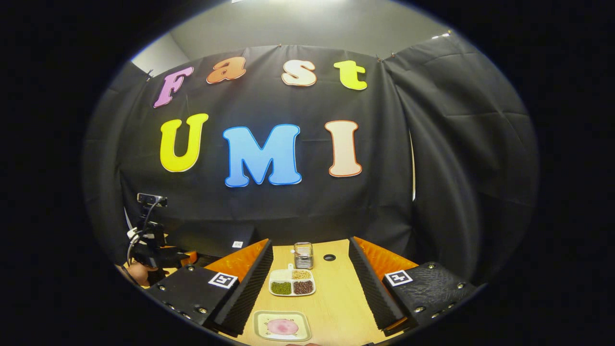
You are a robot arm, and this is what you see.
Q1. In this picture, how far from the camera is point <412, 171>? I need it in centimeters. Tell me briefly.
A1. It's roughly 68.4 centimeters from the lens.

Q2. Distance between point <435, 212> and point <350, 101> please
I need it in centimeters. Tell me briefly.
A2. Approximately 77.2 centimeters.

Q3. please estimate depth for point <240, 166>
I need it in centimeters. Tell me briefly.
A3. Its depth is about 60.2 centimeters.

Q4. What depth does the camera see point <403, 148> at? I need it in centimeters. Tell me briefly.
A4. About 69.4 centimeters from the camera.

Q5. From the camera's point of view, which is nearer: point <435, 212> or point <350, 101>? Tell me briefly.
A5. The nearer one is point <435, 212>.

